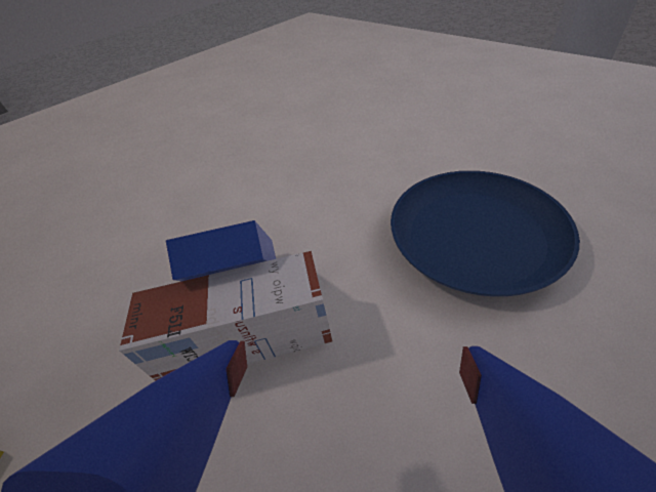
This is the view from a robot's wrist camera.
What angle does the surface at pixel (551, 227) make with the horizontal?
About 34 deg.
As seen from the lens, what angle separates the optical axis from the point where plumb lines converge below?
About 44 deg.
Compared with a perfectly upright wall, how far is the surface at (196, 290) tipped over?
About 90 deg.
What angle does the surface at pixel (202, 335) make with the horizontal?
About 89 deg.
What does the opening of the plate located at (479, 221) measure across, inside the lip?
About 13.4 cm.
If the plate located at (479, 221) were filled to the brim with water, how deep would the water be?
About 1.4 cm.
